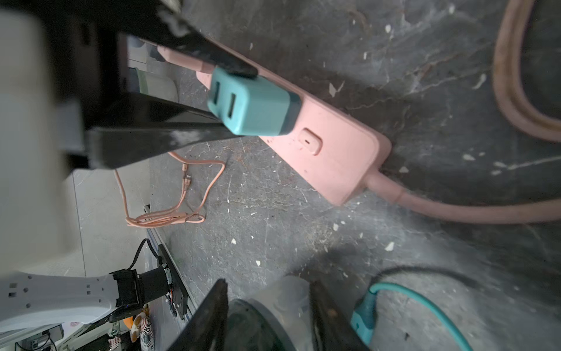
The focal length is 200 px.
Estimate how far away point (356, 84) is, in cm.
13.0
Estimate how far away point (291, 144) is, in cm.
13.9
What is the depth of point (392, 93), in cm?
11.5
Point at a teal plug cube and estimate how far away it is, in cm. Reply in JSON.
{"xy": [252, 106], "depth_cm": 10.4}
